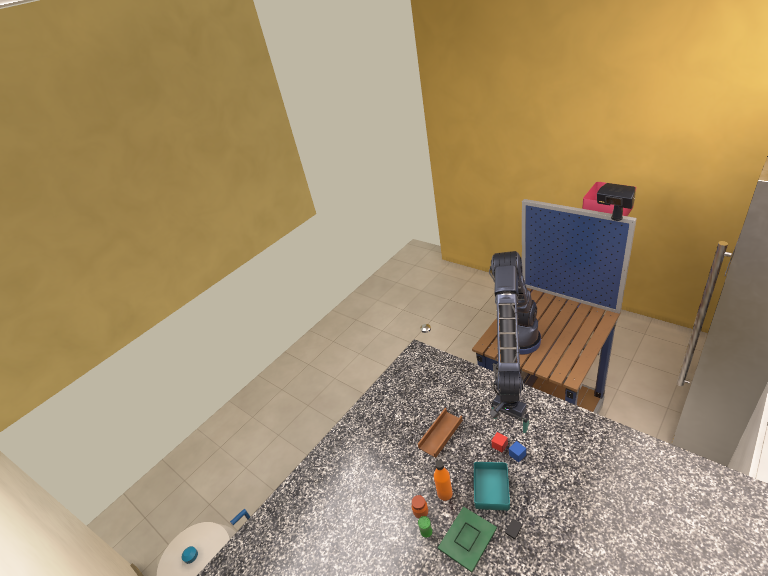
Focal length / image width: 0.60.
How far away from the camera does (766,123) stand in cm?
250.4

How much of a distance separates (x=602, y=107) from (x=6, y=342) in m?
4.678

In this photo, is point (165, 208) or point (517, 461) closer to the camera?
point (517, 461)

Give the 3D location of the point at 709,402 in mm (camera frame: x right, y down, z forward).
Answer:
(1699, 598, 2466)

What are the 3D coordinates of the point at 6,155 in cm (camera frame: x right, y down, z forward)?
(-272.4, -95.6, 340.9)

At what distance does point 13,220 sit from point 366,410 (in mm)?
3187

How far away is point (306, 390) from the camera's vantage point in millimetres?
3634

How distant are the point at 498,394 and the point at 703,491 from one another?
0.811 m

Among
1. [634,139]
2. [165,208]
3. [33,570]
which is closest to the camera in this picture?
[33,570]

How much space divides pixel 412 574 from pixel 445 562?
122 millimetres

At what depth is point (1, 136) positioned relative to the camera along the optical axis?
132.24 inches

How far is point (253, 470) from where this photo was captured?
315.4 cm

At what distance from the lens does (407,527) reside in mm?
1775

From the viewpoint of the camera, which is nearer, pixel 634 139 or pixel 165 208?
pixel 634 139

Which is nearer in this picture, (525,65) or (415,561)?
(415,561)

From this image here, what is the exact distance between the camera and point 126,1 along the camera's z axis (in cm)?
372.9

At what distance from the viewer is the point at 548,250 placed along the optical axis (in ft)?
8.506

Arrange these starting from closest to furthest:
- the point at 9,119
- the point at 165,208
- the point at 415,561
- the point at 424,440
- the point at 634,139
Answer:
the point at 415,561
the point at 424,440
the point at 634,139
the point at 9,119
the point at 165,208

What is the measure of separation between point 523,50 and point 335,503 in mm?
2887

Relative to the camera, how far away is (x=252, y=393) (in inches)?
146.02

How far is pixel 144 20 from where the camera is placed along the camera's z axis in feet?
12.676

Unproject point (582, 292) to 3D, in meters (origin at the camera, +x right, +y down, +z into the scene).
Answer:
(1.098, 0.025, 2.613)

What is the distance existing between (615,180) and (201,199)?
3.689m
